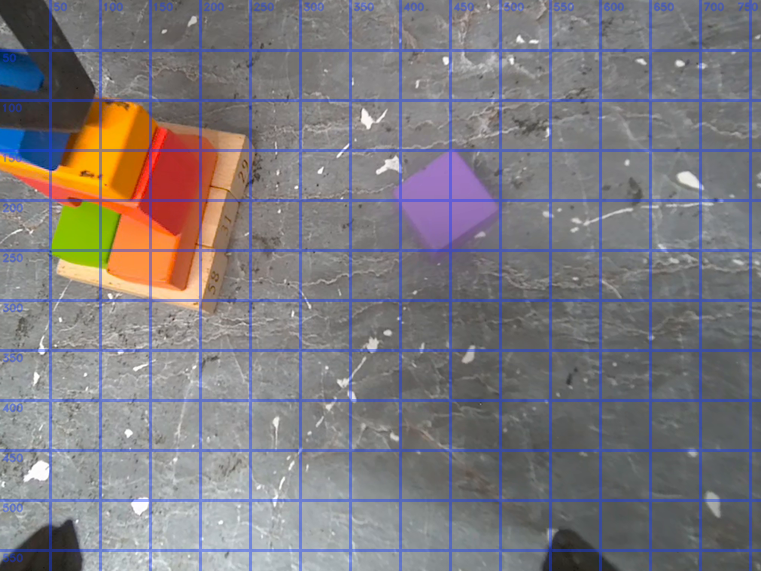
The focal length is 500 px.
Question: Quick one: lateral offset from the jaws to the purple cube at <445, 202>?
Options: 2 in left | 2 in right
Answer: 2 in right

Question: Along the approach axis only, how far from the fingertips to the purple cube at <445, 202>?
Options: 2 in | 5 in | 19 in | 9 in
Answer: 5 in

